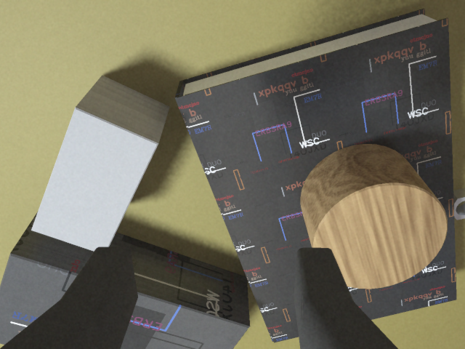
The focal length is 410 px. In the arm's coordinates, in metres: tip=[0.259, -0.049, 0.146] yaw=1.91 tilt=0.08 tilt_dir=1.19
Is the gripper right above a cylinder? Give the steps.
Cylinder: at (373, 215)
Spot straight below the gripper: (218, 136)
Error right in the image ≈ 0.065 m
Error up in the image ≈ -0.021 m
Image right, in the arm's axes = (cos(yaw), sin(yaw)) = (cos(1.91), sin(1.91)) = (-0.333, 0.943)
Image up, in the arm's axes = (-sin(yaw), cos(yaw)) = (-0.943, -0.333)
Move = error right × image right + error up × image up = 0.065 × (-0.333, 0.943) + (-0.021) × (-0.943, -0.333) = (-0.002, 0.068) m
New position = tip + move = (0.259, -0.049) + (-0.002, 0.068) = (0.257, 0.019) m
Distance to move = √((-0.002)² + 0.068²) = 0.068 m
Lined up (within 0.02 m)? 0.068 ≥ 0.02, so no
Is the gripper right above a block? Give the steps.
Block: at (100, 164)
Spot straight below the gripper: (218, 136)
Error right in the image ≈ -0.050 m
Error up in the image ≈ -0.004 m
Image right, in the arm's axes = (cos(yaw), sin(yaw)) = (cos(1.91), sin(1.91)) = (-0.333, 0.943)
Image up, in the arm's axes = (-sin(yaw), cos(yaw)) = (-0.943, -0.333)
Move = error right × image right + error up × image up = -0.050 × (-0.333, 0.943) + (-0.004) × (-0.943, -0.333) = (0.020, -0.046) m
New position = tip + move = (0.259, -0.049) + (0.020, -0.046) = (0.279, -0.095) m
Distance to move = √(0.020² + (-0.046)²) = 0.050 m
Lined up (within 0.02 m)? 0.050 ≥ 0.02, so no
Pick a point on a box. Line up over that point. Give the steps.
Box: at (163, 308)
Spot straight below the gripper: (218, 136)
Error right in the image ≈ -0.033 m
Error up in the image ≈ -0.094 m
Image right, in the arm's axes = (cos(yaw), sin(yaw)) = (cos(1.91), sin(1.91)) = (-0.333, 0.943)
Image up, in the arm's axes = (-sin(yaw), cos(yaw)) = (-0.943, -0.333)
Move = error right × image right + error up × image up = -0.033 × (-0.333, 0.943) + (-0.094) × (-0.943, -0.333) = (0.100, 0.000) m
New position = tip + move = (0.259, -0.049) + (0.100, 0.000) = (0.359, -0.049) m
Distance to move = √(0.100² + 0.000²) = 0.100 m
Lined up to begin with (within 0.02 m)? 0.100 ≥ 0.02, so no
